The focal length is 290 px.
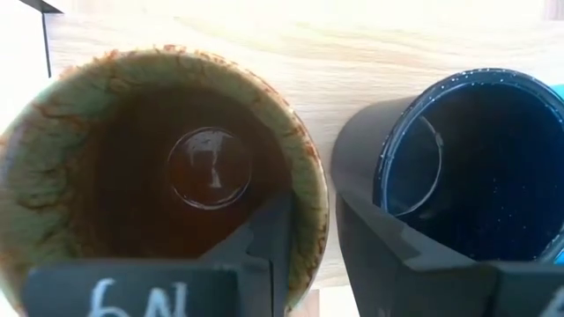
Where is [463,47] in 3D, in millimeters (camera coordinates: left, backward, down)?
(-133, -207, -79)

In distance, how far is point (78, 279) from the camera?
3.4cm

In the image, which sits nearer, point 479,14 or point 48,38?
point 48,38

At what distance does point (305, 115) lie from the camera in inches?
7.84

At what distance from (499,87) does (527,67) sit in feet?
0.463

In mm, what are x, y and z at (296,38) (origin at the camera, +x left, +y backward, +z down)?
(-11, -193, -79)

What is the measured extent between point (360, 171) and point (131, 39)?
162 millimetres

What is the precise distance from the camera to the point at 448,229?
18.3cm

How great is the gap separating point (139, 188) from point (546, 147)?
0.648 ft

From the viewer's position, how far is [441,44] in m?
0.205

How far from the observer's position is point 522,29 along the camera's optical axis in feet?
0.694

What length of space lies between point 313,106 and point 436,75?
0.309ft

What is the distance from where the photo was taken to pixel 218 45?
0.616ft

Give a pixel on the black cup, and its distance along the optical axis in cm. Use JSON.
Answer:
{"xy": [458, 167], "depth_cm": 19.2}

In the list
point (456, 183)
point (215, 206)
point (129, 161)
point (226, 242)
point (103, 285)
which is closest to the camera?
point (103, 285)

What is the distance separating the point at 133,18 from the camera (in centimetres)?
18.0

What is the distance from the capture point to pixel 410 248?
0.066 meters

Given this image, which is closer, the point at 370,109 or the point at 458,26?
the point at 370,109
